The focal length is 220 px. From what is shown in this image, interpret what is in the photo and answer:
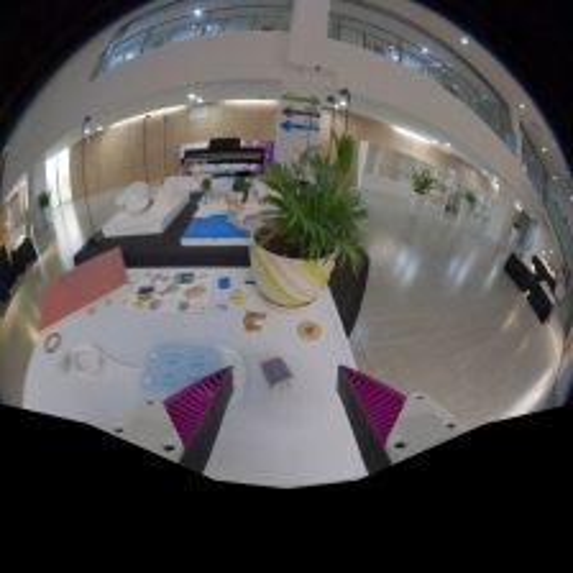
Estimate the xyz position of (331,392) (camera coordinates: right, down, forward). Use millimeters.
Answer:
(77, 184, 348)

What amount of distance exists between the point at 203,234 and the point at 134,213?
0.427 m

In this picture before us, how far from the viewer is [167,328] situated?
1.363 ft

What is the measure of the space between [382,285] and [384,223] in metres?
1.864

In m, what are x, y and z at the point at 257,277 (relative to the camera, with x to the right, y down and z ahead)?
(-0.059, -0.016, 0.448)

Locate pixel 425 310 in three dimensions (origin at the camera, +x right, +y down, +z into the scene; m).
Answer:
(1.288, 0.233, 1.770)

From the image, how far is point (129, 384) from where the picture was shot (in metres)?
0.294

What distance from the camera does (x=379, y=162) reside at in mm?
4662

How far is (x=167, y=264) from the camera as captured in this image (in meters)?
0.693

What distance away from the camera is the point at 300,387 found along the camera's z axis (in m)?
0.352

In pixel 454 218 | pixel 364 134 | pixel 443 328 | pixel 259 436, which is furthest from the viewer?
pixel 454 218

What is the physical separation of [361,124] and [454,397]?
5.680 m

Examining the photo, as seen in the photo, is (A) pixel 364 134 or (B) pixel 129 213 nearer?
(B) pixel 129 213

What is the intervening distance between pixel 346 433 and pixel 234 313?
330mm

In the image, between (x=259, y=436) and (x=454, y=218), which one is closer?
(x=259, y=436)

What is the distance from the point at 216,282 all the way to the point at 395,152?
599.5 centimetres

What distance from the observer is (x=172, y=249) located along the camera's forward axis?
0.695m

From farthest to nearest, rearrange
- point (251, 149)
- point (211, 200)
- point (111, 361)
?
1. point (251, 149)
2. point (211, 200)
3. point (111, 361)

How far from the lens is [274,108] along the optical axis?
13.312ft

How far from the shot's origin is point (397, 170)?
476.4 cm

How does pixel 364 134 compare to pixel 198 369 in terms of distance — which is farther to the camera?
pixel 364 134

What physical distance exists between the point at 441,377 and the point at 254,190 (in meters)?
1.754

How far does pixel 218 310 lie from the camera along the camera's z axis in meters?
0.474
